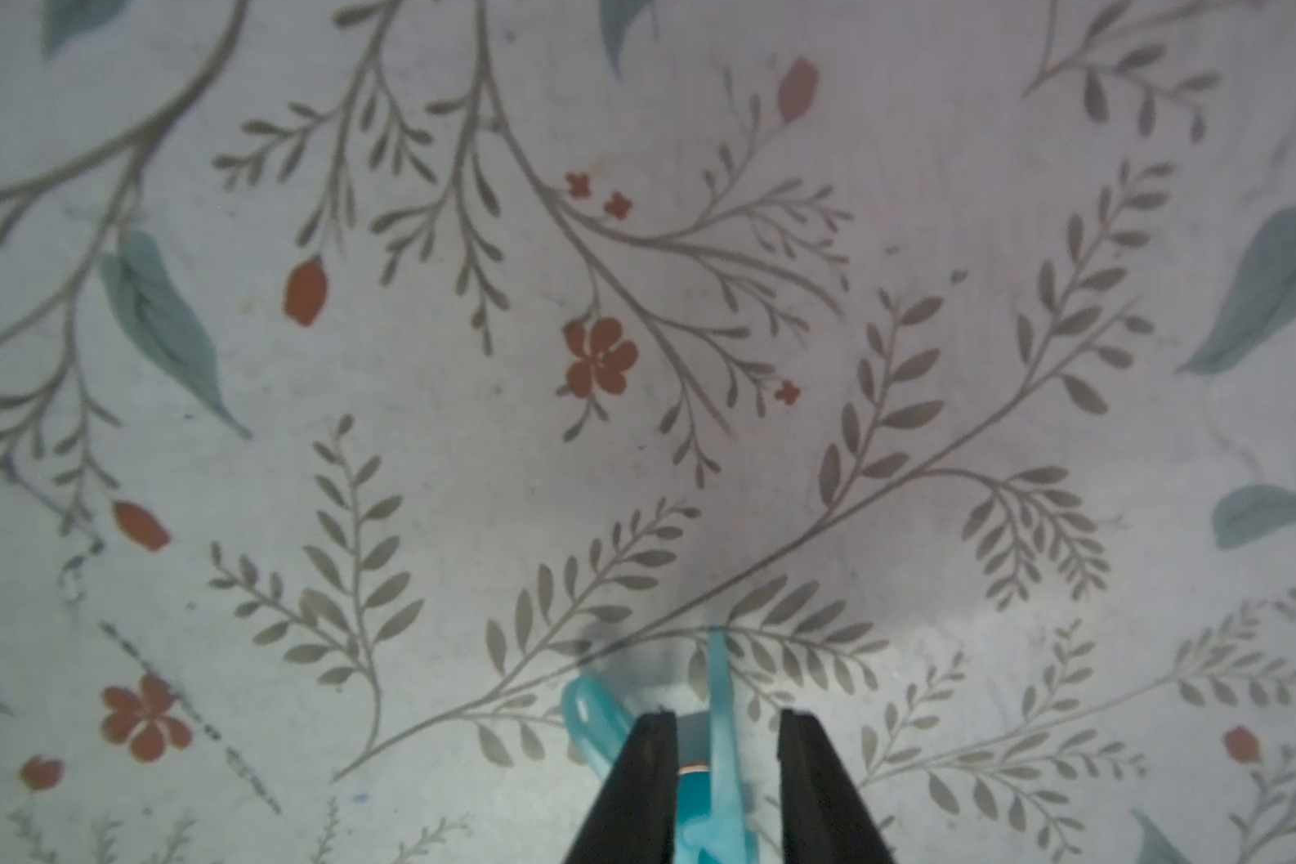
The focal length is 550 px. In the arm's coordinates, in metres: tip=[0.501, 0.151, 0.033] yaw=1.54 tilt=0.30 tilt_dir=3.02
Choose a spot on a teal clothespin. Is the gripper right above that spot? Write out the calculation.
Teal clothespin: pixel (718, 849)
Where the gripper would land: (728, 719)
Offset right in the image ≈ -0.001 m
Offset up in the image ≈ -0.021 m
Image right, in the arm's axes = (cos(yaw), sin(yaw)) = (cos(1.54), sin(1.54)) = (0.031, 1.000)
Image up, in the arm's axes = (-sin(yaw), cos(yaw)) = (-1.000, 0.031)
Move = offset right × image right + offset up × image up = -0.001 × (0.031, 1.000) + (-0.021) × (-1.000, 0.031) = (0.021, -0.002) m
Goal = tip + move = (0.501, 0.151) + (0.021, -0.002) = (0.522, 0.149) m
Distance to move = √(0.021² + (-0.002)²) = 0.021 m
Lined up (within 0.02 m)? 0.021 ≥ 0.02, so no
